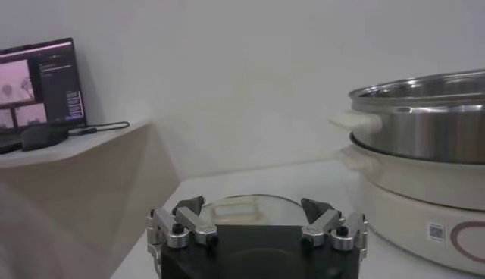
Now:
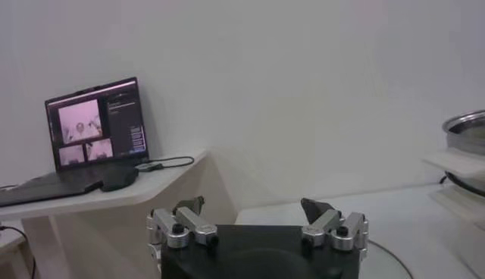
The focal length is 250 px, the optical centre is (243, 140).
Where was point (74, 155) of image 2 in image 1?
[2, 120]
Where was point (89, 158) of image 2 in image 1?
[19, 124]
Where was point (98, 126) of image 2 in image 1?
[29, 90]
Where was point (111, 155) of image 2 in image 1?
[44, 120]
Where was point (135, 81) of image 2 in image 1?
[71, 42]
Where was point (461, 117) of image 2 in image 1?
[366, 88]
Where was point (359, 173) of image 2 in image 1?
[295, 144]
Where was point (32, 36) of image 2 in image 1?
out of view
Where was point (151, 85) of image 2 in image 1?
[89, 48]
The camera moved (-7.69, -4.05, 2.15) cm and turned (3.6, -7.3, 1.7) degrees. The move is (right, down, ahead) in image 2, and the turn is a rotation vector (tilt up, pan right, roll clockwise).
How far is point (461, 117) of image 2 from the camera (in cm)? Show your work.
Same point in image 1: (366, 88)
Lens distortion: small
Without the rotation = (366, 88) rotated by (-3.6, 7.3, -1.7) degrees = (405, 97)
Parallax in x = 405 − 461 = -56 px
Pixels from centre = 405 − 243 = 162 px
Depth = (focal length × move right − pixels from centre × move ahead) / parallax = (250 × (-7.69) − 162 × 2.15) / (-56) = (-1922.5 − 348.3) / (-56) = -2270.8 / (-56) = 40.6 cm
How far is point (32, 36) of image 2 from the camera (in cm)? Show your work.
Same point in image 1: out of view, so can't triangulate
Depth ≈ 83.6 cm
